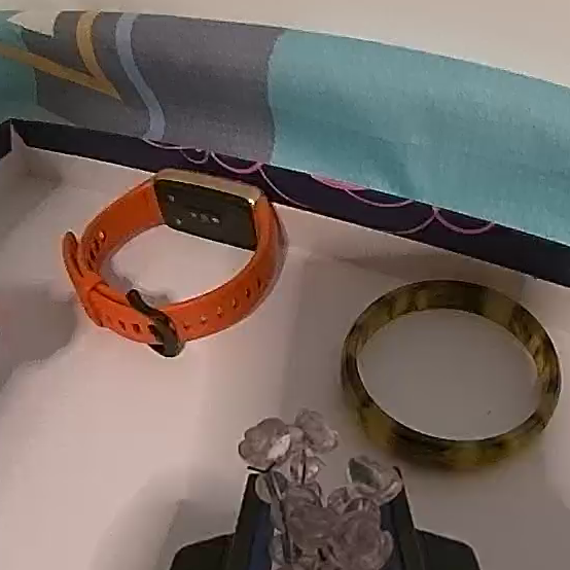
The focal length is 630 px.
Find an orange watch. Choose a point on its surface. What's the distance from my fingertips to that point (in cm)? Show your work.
Where the fingertips would meet: pixel (324, 511), depth ≈ 12.9 cm
Orange watch: pixel (198, 204), depth ≈ 20.7 cm
Ahead = object depth - fingertip depth = 20.7 - 12.9 = 7.8 cm
Right of the fingertips ≈ -4.2 cm
Down from the fingertips ≈ -8.2 cm
Total distance = √(ahead² + right² + down²) = √(7.8² + (-4.2)² + (-8.2)²) = 12.1 cm
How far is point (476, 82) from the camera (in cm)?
21.9
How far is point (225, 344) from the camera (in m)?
0.187
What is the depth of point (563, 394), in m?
0.170
